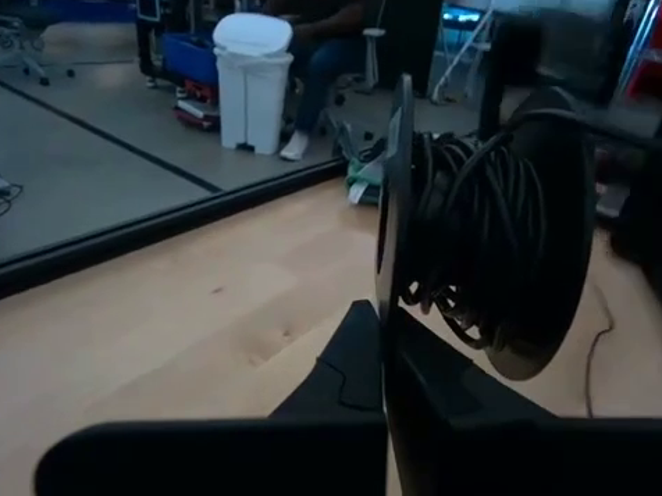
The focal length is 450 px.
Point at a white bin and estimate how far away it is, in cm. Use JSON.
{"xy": [252, 36], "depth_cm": 249.6}
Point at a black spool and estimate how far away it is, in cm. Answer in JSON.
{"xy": [550, 142], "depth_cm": 11.4}
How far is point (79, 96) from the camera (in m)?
3.415
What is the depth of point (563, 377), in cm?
31.1
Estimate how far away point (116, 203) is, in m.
2.047
